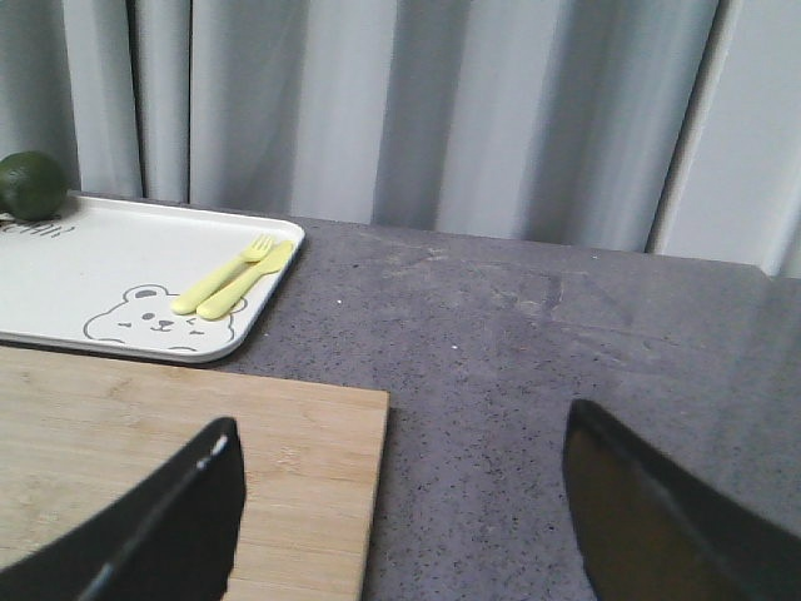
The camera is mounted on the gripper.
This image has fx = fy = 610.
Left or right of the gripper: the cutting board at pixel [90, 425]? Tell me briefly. Should be left.
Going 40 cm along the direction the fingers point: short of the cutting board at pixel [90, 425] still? No.
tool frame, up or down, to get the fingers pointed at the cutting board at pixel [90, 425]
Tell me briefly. Move the gripper down.
